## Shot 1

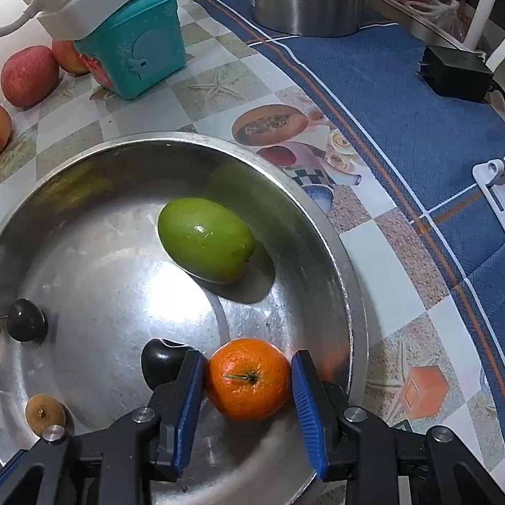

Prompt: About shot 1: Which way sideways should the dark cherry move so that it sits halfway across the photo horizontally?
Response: right

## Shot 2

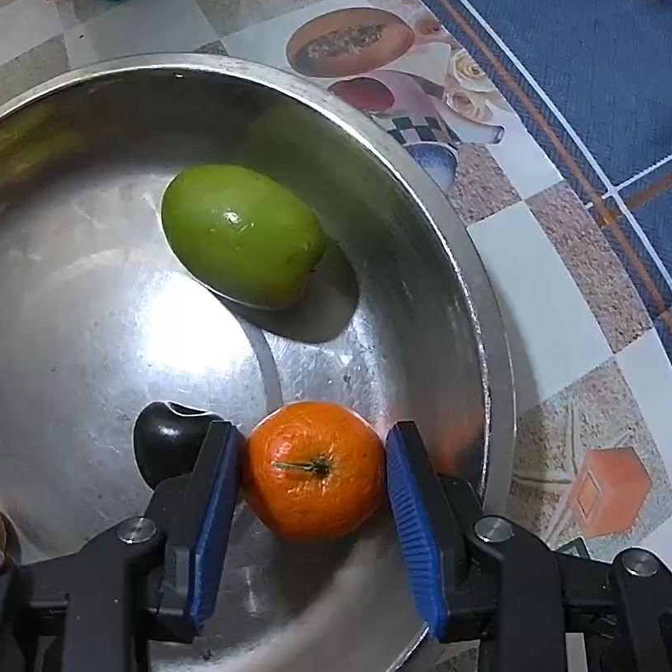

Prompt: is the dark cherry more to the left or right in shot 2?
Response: left

